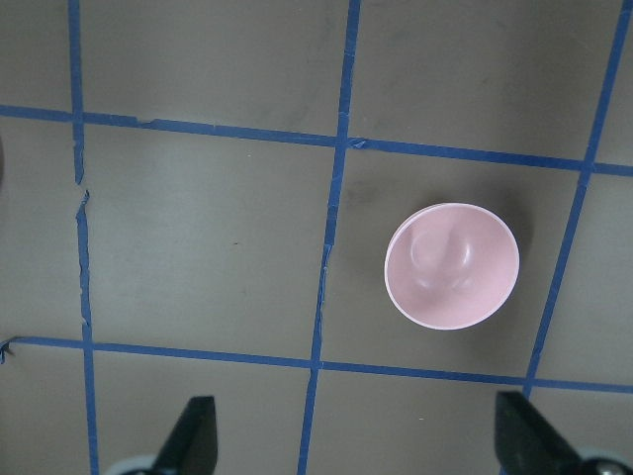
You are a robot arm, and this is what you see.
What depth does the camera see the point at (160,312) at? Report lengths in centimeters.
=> 48 cm.
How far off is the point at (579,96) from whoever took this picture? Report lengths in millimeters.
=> 415 mm.
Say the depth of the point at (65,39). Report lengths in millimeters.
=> 399 mm.
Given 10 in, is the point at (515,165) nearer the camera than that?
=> No.
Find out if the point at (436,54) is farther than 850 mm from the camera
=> No.
